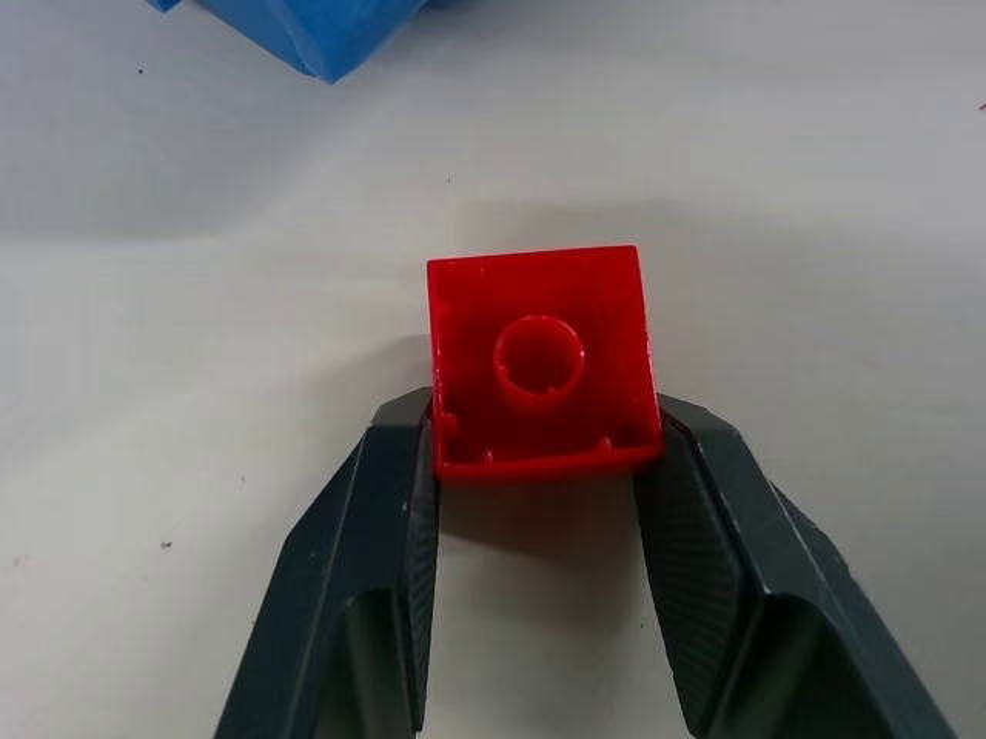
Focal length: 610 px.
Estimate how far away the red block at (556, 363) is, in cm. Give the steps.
Real size ≈ 3.2 cm
Edge pixels: (434, 373), (649, 357)
Apparent size = sqrt((649 - 434)^2 + (373 - 357)^2) = 216 px
Distance from the camera = focal length * real size / apparent size = 610 * 3.2 / 216 = 9.0 cm
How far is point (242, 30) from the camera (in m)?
0.13
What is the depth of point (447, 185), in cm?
12.5
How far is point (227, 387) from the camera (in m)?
0.12
